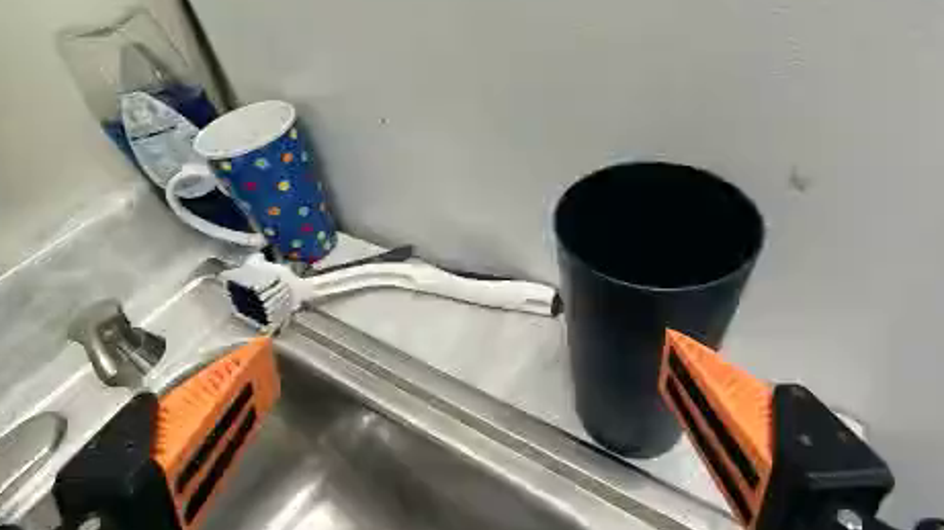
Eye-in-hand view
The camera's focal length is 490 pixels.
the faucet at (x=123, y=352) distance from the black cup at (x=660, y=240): 0.432 metres
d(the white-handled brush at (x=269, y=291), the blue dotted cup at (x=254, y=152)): 0.115 metres
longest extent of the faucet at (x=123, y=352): 0.070 metres
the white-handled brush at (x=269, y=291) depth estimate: 0.408 metres
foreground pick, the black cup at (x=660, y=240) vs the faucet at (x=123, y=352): The black cup
